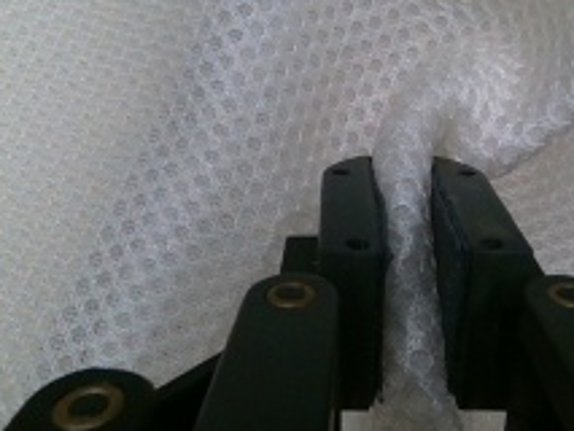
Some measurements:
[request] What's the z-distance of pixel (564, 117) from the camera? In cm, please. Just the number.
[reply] 9.9
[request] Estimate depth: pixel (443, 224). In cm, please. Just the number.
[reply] 8.8
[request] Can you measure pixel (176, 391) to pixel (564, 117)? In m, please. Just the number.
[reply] 0.079
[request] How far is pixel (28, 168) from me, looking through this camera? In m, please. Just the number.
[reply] 0.145
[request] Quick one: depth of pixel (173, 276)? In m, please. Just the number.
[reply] 0.124
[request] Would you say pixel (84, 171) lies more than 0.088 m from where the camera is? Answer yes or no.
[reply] Yes.
